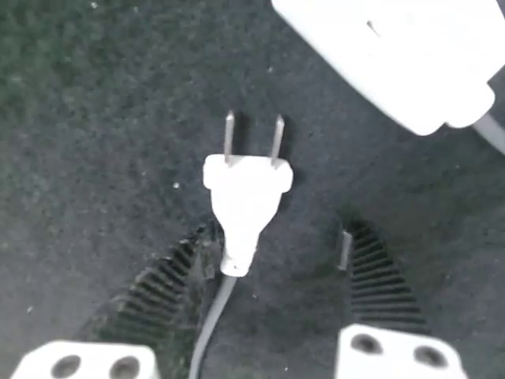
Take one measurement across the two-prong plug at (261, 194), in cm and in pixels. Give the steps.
Physical size ≈ 2.4 cm
Edges: (210, 203), (290, 189)
Size in pixels = √((290 − 210)² + (203 − 189)²) = 81 px
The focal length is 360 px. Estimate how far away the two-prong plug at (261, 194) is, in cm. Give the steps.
Distance from the camera = focal length × physical size / size in pixels = 360 × 2.4 / 81 = 10.7 cm
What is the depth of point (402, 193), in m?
0.110
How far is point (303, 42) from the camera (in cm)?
9.1
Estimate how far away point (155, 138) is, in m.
0.101
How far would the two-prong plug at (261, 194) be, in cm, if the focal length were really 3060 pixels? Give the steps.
Distance from the camera = focal length × physical size / size in pixels = 3060 × 2.4 / 81 = 90.7 cm
